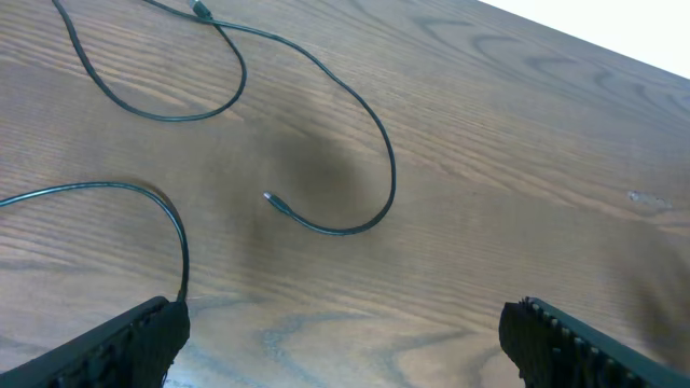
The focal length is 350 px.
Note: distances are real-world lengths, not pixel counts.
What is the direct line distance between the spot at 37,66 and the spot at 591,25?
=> 80.0cm
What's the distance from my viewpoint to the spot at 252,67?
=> 41.6cm
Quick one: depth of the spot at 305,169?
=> 38.6cm
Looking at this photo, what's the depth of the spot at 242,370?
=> 30.1cm
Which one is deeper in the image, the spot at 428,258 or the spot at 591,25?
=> the spot at 591,25
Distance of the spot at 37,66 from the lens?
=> 34.9cm
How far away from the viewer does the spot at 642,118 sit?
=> 59.2cm
